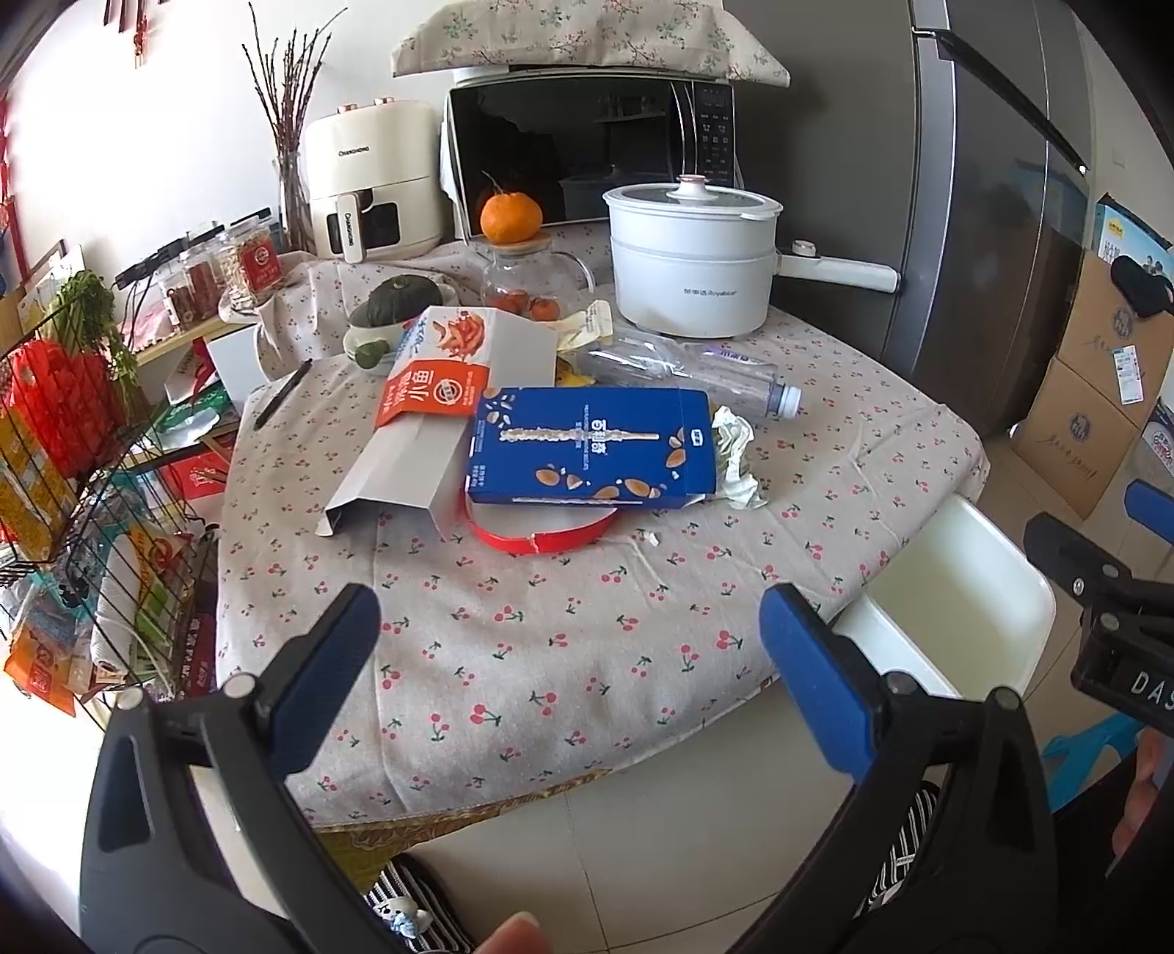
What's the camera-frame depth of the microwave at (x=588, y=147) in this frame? Roughly 55.3 cm.
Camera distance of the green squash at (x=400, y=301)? Roughly 50.2 cm.
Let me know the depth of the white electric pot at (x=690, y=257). Roughly 45.8 cm.
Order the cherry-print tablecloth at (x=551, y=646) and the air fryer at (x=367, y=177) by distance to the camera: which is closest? The cherry-print tablecloth.
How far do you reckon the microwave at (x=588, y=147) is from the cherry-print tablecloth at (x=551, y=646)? Roughly 65.1 cm.
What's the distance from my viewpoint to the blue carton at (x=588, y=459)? Roughly 32.0 cm.
